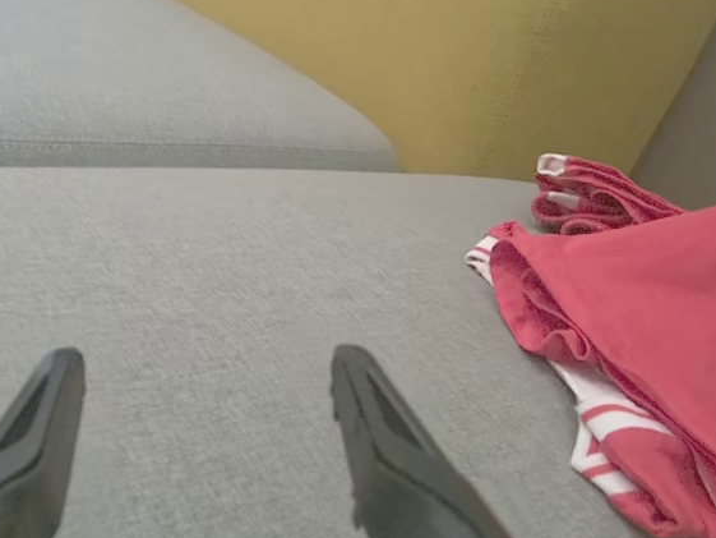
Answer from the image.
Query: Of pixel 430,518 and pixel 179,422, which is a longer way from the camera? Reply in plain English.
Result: The more distant is pixel 179,422.
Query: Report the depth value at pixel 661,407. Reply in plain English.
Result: 25.8 centimetres, roughly.
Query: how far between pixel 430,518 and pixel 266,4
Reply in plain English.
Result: 106.4 centimetres or so.
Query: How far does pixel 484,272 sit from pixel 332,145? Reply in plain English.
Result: Somewhere around 36.1 centimetres.
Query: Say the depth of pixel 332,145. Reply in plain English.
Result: 67.4 centimetres.
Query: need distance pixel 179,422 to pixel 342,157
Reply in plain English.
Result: Just about 52.6 centimetres.
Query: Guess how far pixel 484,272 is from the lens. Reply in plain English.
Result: Maybe 35.2 centimetres.
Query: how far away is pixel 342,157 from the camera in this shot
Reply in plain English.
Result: It's about 68.3 centimetres away.
